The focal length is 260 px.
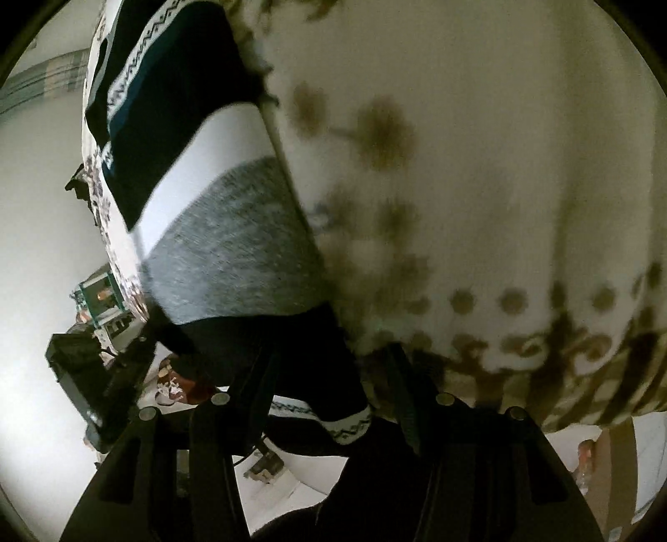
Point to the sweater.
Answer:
(217, 233)

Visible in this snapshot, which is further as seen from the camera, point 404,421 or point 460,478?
point 404,421

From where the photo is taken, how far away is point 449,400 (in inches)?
2.85

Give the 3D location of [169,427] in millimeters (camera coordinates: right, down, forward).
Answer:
(-52, 46, 61)

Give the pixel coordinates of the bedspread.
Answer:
[479, 166]

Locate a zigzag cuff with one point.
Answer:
[350, 425]

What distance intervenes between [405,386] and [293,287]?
5.8 centimetres

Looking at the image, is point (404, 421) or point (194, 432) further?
point (404, 421)

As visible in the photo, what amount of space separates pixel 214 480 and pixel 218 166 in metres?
0.098

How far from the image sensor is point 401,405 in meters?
0.082

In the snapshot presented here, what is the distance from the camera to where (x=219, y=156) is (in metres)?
0.080

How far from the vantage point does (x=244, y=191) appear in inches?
3.38

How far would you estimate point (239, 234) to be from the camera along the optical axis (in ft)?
0.302

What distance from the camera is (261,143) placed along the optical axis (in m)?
0.083

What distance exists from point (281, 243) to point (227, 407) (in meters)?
0.062

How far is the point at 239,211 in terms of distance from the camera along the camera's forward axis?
3.48 inches

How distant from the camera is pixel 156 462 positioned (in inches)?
1.81

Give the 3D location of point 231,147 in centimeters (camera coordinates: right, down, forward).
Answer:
(-3.6, -4.9, 7.9)

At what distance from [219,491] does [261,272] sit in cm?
7.8
